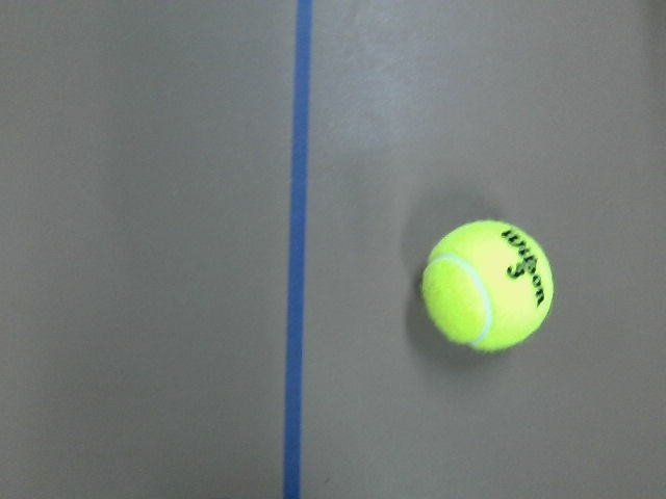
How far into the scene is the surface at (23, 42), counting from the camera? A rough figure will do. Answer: I'd estimate 0.30 m.
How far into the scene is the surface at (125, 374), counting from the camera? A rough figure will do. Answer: I'd estimate 0.29 m.
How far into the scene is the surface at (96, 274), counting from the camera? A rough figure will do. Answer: I'd estimate 0.29 m.
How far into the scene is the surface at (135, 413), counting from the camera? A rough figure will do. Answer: I'd estimate 0.29 m.
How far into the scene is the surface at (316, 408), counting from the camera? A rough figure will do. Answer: I'd estimate 0.29 m.
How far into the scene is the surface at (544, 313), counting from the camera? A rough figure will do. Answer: I'd estimate 0.25 m.
